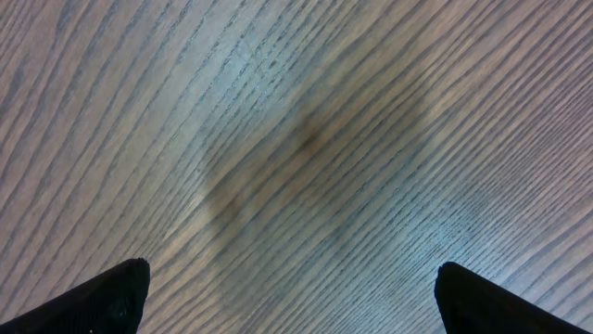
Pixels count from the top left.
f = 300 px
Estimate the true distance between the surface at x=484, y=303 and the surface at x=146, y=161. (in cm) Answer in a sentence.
The surface at x=146, y=161 lies at a distance from the surface at x=484, y=303 of about 16.8 centimetres.

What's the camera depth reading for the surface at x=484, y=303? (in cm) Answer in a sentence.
The depth of the surface at x=484, y=303 is 7.2 centimetres.

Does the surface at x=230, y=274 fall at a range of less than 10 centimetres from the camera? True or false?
false

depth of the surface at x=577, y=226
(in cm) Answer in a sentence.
Along the camera's viewing axis, the surface at x=577, y=226 is 17.1 centimetres out.

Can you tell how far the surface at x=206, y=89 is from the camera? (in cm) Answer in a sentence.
Looking through the camera, the surface at x=206, y=89 is about 16.3 centimetres away.

